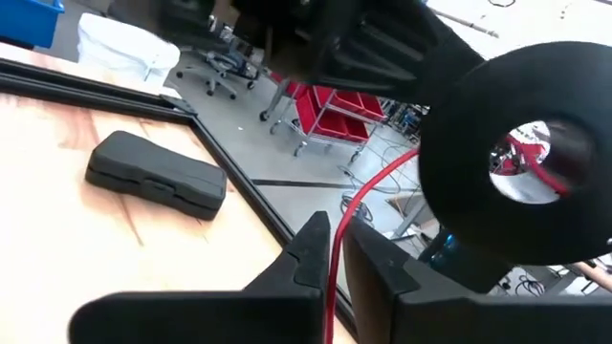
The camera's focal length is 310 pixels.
Operator: Compute the depth of pixel column 348, row 241 in camera coordinates. Tell me briefly.
Robot: Looks like 0.090 m.
Operator: For this image, determine the depth of pixel column 564, row 204. Tell me briefly.
Robot: It's 0.093 m away.
Operator: Is pixel column 343, row 118 more distant from the camera than 1.8 m?
Robot: Yes
Operator: Say the depth of pixel column 257, row 145. Tell me briefly.
Robot: Around 2.819 m.
Operator: Would you say pixel column 207, row 146 or pixel column 598, row 99 is farther from the camera? Tell me briefly.
Robot: Pixel column 207, row 146.
